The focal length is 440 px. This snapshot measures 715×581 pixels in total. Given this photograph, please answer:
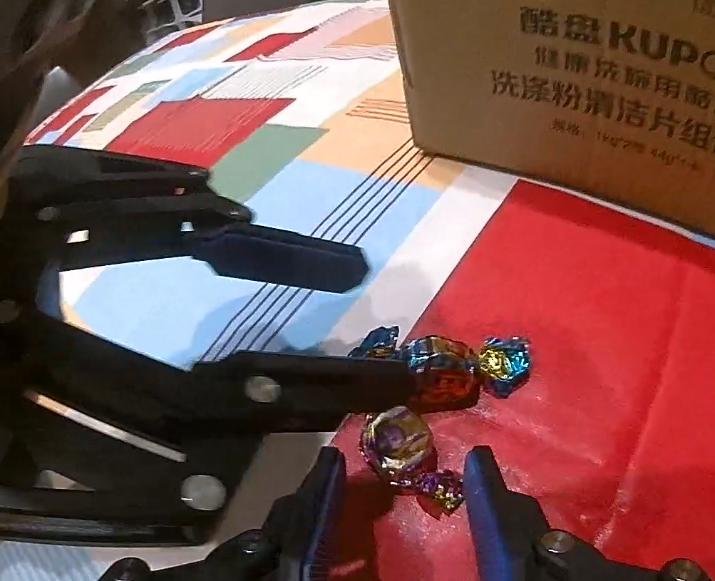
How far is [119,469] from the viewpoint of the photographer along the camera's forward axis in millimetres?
67

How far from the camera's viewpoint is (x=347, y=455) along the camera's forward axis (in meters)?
0.147

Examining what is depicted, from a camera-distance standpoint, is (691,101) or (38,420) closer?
(38,420)

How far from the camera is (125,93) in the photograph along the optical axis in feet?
2.018

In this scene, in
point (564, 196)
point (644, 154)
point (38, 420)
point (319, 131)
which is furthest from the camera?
point (319, 131)

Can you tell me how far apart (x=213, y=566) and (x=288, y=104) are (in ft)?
1.172

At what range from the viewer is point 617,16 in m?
0.124

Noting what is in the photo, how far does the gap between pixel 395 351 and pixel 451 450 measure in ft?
0.128

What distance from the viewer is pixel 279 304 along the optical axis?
0.665ft

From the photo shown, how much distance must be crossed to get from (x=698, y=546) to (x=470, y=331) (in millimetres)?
120

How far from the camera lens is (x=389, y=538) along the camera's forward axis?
0.411 feet

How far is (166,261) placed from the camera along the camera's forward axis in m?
0.251

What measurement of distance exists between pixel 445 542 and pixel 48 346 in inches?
4.85

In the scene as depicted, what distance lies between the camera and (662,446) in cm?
11.8

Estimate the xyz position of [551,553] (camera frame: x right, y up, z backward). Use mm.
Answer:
(35, -48, -64)

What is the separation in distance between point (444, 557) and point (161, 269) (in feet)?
0.714

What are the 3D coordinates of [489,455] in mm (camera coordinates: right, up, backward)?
(34, -42, -105)

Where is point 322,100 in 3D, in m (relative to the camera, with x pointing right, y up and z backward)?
(-0.032, 0.159, -0.343)

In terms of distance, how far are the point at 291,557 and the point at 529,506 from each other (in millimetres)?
52

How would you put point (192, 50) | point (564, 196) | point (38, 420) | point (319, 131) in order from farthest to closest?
point (192, 50) → point (319, 131) → point (564, 196) → point (38, 420)

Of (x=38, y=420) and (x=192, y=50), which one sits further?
(x=192, y=50)

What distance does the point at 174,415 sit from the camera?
76mm
